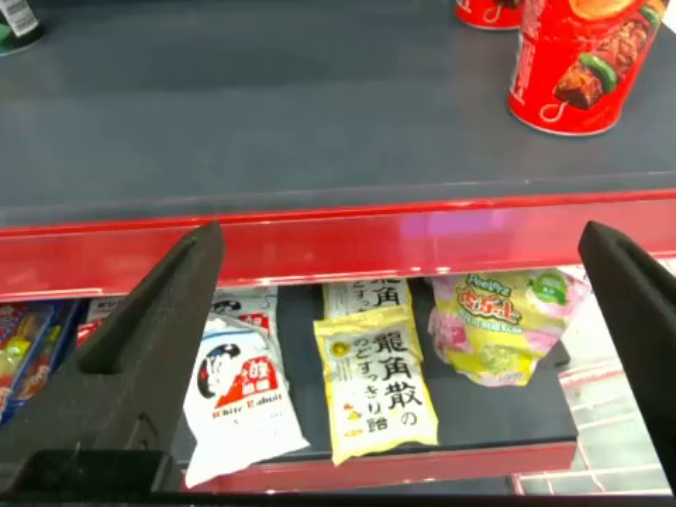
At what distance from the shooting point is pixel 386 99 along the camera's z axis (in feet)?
0.883

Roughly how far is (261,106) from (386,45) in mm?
115

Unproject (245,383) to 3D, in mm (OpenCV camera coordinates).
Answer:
(-103, 148, 530)

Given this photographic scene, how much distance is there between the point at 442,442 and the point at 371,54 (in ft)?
1.394

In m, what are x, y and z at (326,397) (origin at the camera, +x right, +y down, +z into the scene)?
(-0.013, 0.175, 0.561)

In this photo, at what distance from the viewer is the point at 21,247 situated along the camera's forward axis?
0.228 metres

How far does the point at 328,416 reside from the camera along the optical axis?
547 mm

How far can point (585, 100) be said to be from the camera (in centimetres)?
22.6

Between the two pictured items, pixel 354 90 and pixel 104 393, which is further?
pixel 354 90

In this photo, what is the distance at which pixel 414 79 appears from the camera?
0.285 m

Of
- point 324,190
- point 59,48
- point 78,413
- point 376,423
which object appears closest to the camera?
point 78,413

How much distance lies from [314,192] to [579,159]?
0.431ft

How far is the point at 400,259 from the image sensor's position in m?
0.230

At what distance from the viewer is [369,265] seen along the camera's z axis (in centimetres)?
23.2

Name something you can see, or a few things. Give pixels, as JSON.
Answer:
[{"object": "red can", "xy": [578, 64]}]

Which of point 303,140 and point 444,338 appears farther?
point 444,338

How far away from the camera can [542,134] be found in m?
0.235

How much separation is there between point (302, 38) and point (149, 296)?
0.991 feet
